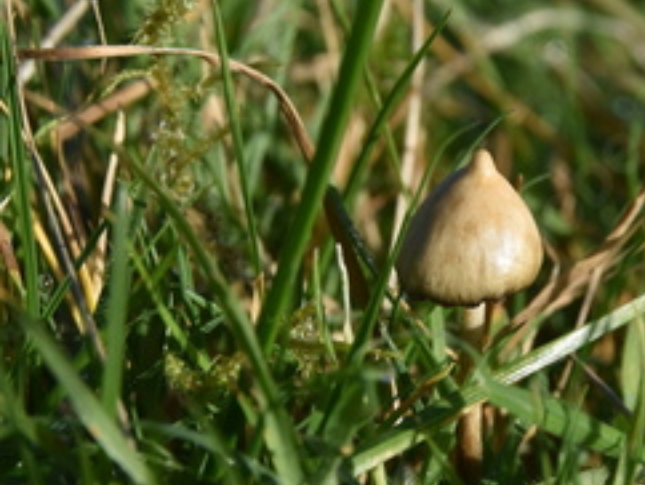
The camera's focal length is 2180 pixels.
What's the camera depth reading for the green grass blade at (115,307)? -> Roughly 16.5 centimeters.
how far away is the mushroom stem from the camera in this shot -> The depth is 18.4 centimeters.
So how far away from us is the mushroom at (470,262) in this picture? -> Approximately 17.7 centimeters.
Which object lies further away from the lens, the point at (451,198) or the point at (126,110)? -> The point at (126,110).
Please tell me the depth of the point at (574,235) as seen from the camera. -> About 22.6 centimeters.
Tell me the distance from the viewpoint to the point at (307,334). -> I'd estimate 18.5 centimeters.
